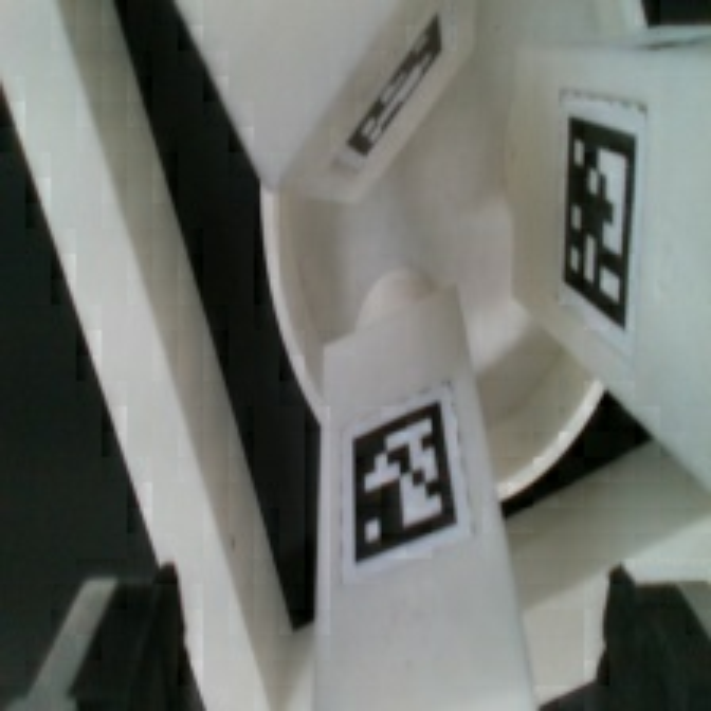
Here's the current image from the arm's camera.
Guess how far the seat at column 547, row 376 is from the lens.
0.157 meters.
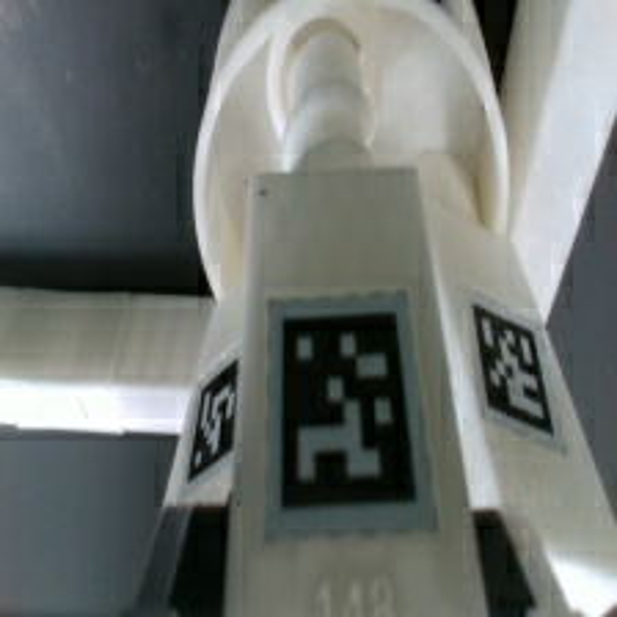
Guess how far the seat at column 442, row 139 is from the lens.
0.147 meters.
